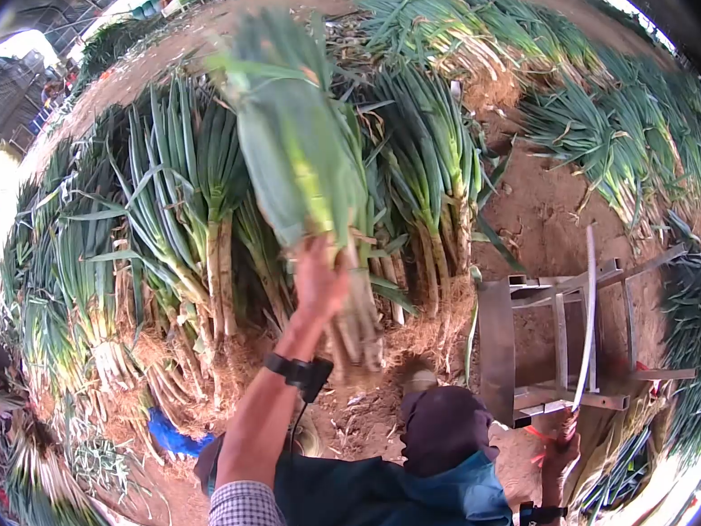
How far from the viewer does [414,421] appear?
0.327 m

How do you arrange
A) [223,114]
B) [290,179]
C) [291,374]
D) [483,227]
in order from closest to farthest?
[291,374], [290,179], [223,114], [483,227]

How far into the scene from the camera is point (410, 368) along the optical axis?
74.7 cm

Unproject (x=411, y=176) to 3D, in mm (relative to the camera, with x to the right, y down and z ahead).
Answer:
(168, -241, 733)

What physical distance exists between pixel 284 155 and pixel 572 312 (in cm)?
105.6

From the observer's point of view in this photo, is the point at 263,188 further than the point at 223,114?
No

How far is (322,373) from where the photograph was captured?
38.3 centimetres

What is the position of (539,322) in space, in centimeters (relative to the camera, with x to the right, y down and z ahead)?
(63.6, 19.3, 75.8)

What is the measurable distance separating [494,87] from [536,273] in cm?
79.0

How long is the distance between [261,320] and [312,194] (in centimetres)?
38.6

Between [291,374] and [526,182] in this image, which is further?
[526,182]

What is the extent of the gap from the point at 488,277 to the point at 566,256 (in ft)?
1.231

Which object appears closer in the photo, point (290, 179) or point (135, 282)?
point (290, 179)

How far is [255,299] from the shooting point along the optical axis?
0.680m

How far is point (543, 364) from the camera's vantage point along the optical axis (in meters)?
0.721

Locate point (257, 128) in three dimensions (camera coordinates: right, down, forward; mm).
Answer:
(-183, -268, 483)

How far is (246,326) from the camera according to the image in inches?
24.31

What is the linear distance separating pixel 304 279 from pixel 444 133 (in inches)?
24.40

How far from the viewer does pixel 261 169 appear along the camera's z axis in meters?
0.503

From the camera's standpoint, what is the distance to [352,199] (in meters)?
0.567

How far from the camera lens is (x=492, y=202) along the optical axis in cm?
86.8

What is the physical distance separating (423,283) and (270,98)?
1.891 ft

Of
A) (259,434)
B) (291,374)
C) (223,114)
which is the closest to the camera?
(259,434)
